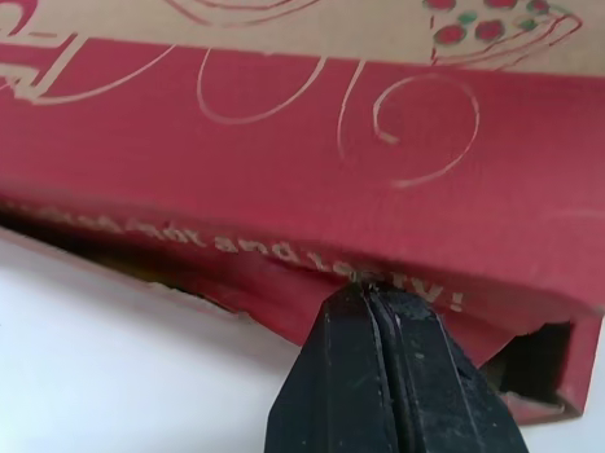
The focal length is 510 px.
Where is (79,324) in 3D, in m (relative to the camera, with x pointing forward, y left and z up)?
(0.167, 0.072, -0.032)

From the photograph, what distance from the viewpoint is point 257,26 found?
0.132 m

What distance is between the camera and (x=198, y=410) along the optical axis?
0.151m

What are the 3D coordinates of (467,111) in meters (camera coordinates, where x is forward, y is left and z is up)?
(0.101, -0.033, 0.023)

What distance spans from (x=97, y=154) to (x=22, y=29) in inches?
2.54

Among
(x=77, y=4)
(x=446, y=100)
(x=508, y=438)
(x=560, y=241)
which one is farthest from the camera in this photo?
(x=77, y=4)

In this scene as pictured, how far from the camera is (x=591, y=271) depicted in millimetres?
78

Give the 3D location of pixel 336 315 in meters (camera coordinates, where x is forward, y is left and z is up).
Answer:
(0.084, -0.006, -0.015)

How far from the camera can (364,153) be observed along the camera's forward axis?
100 mm

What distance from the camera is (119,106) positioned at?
124 mm

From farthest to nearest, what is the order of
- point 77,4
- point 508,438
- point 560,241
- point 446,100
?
point 77,4, point 446,100, point 560,241, point 508,438

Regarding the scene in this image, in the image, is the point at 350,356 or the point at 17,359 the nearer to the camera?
the point at 350,356

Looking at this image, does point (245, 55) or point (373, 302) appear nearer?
point (373, 302)

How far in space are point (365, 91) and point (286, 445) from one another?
0.247 feet

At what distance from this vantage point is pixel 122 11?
0.148 meters

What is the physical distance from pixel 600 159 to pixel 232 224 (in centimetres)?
6.8

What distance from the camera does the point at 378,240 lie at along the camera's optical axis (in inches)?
3.48

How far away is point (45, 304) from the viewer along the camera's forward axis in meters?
0.171

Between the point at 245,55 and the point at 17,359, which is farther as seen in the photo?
the point at 17,359

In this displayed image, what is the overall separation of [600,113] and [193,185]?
0.080 metres

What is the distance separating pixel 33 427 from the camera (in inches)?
6.10

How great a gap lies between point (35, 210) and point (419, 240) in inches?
3.81

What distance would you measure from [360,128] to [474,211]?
3.0 centimetres
